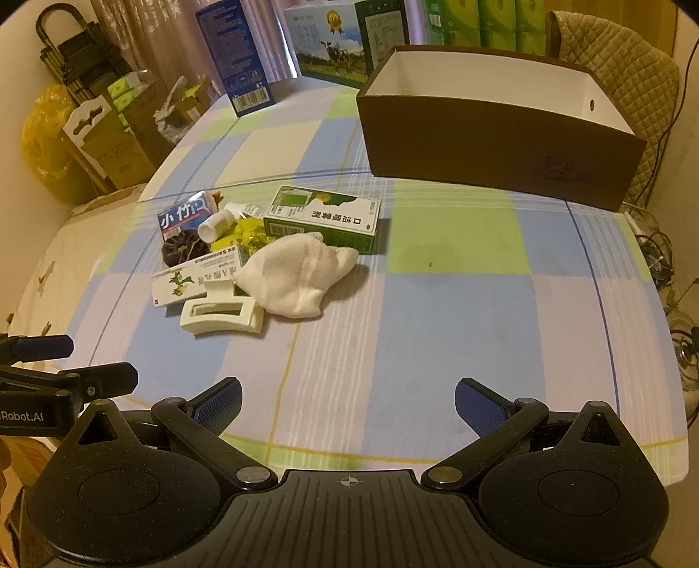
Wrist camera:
In this image, the depth of pixel (195,332) is roughly 31.6 cm.
Out of pixel (258,112) and pixel (613,424), closest to the camera is pixel (613,424).
Pixel (97,135) lies at roughly 89.6 cm from the camera.
Comparing pixel (548,198) with pixel (580,144), the nearer to the camera is pixel (580,144).
